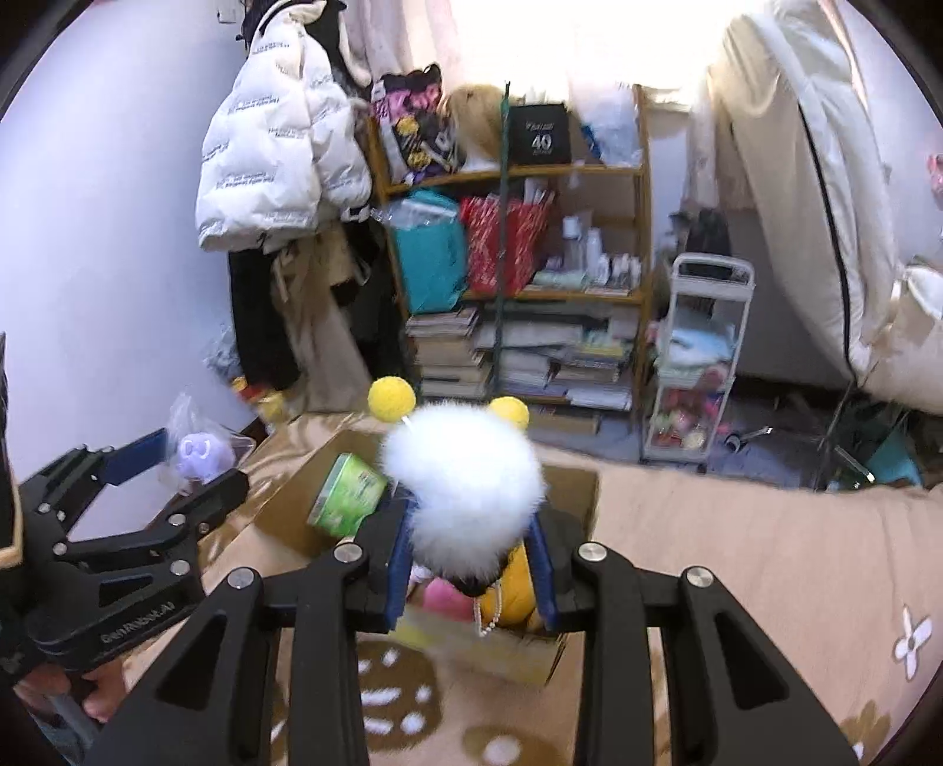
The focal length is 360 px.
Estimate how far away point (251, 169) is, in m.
0.553
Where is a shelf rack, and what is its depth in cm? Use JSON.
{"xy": [640, 177], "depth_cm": 66.6}
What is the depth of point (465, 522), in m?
0.094
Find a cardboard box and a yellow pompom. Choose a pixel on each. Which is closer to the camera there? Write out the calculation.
Cardboard box: at (508, 655), depth ≈ 17.5 cm
Yellow pompom: at (391, 397), depth ≈ 12.0 cm
Compare the depths: 12.0 < 17.5
Answer: yellow pompom
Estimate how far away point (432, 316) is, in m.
1.000
